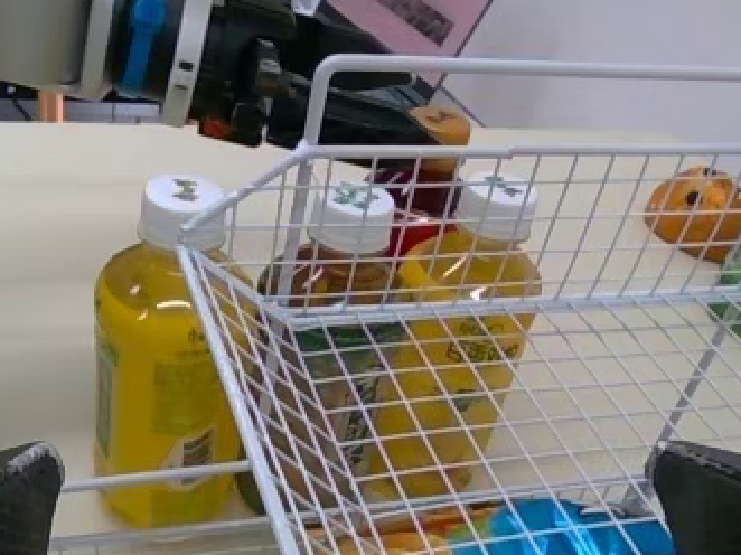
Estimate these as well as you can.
<question>Which direction, right or left, in the image should the ribbed white cap at (x=498, y=204) be carried to place it onto the yellow bottle at (x=164, y=412)?</question>
<answer>Left</answer>
<question>Suppose someone exchanges the positions of the ribbed white cap at (x=498, y=204) and the yellow bottle at (x=164, y=412); where would the ribbed white cap at (x=498, y=204) sit relative to the yellow bottle at (x=164, y=412) in the photo, right or left?</question>
<answer>Left</answer>
<question>Printing this photo line by line beginning at the top, would the ribbed white cap at (x=498, y=204) start printing earlier than the yellow bottle at (x=164, y=412)?</question>
<answer>Yes</answer>
